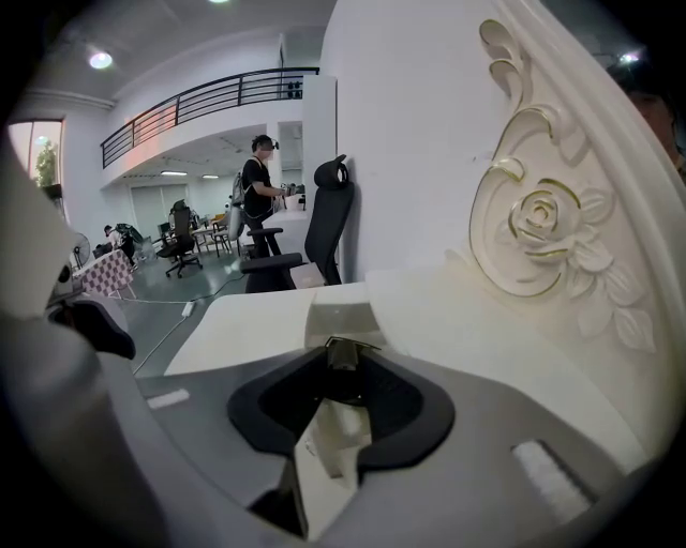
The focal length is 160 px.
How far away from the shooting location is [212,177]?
3.032 meters

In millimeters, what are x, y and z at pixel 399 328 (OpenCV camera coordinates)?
(42, 45, 120)

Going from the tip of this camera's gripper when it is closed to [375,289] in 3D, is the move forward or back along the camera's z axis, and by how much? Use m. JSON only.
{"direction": "forward", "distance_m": 0.067}

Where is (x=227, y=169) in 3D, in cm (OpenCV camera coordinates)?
(-286.6, -247.3, 305.0)

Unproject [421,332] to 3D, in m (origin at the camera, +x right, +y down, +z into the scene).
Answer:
(0.060, 0.048, 0.116)

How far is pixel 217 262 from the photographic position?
250.7 cm

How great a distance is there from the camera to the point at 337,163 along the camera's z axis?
27.66 inches

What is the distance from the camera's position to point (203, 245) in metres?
3.097

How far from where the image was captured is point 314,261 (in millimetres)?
971

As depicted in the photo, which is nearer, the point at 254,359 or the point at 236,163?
the point at 254,359

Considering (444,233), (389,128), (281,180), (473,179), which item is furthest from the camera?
(281,180)

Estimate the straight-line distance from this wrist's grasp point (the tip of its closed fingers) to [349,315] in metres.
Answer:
0.089

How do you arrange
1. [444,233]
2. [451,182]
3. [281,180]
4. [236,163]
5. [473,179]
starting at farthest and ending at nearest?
1. [236,163]
2. [281,180]
3. [444,233]
4. [451,182]
5. [473,179]

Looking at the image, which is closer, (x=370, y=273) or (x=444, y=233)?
(x=370, y=273)

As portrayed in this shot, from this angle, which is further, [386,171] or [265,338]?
[386,171]

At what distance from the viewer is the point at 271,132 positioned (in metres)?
2.235

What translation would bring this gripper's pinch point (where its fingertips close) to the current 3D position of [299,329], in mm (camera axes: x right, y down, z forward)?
(-63, 35, 126)

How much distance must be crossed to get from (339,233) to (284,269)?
0.990 ft

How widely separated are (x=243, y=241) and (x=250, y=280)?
186.4 centimetres

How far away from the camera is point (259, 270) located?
55.5 cm

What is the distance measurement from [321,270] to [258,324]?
669 mm

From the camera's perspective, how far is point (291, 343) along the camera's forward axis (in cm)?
20.9

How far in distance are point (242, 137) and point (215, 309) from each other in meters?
3.954

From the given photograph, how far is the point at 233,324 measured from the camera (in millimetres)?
234

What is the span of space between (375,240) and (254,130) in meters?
3.561

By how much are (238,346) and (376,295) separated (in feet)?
0.680

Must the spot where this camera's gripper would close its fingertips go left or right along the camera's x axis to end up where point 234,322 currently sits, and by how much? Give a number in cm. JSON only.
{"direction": "left", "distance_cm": 18.3}
